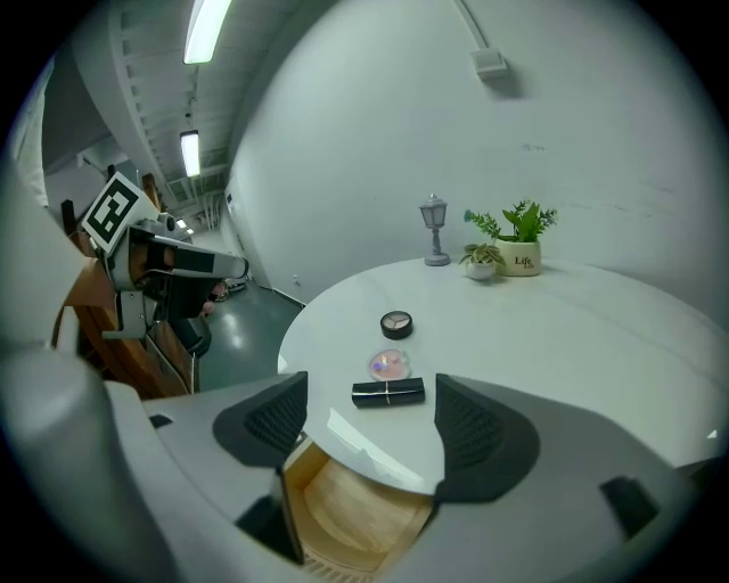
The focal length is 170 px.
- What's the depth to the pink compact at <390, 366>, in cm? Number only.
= 20.5
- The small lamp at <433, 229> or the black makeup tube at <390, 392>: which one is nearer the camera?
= black makeup tube
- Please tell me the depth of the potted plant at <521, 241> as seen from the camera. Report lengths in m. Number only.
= 0.316
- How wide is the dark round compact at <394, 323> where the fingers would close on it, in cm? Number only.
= 4.7
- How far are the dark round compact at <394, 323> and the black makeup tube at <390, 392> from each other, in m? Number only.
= 0.111
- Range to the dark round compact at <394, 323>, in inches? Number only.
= 10.0
